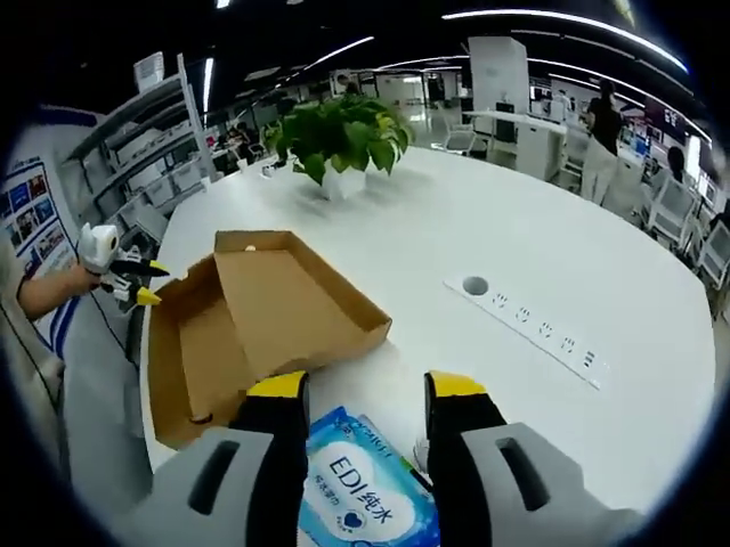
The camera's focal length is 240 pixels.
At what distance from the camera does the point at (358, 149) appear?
Around 0.489 m.
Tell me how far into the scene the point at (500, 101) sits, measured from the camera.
Around 3.426 m.
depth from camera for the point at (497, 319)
Around 0.287 m.
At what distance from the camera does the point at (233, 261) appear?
Around 0.364 m.
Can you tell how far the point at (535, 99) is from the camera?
Around 2.933 m.
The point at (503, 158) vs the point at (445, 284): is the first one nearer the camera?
No.
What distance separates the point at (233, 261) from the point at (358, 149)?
Around 0.351 m.
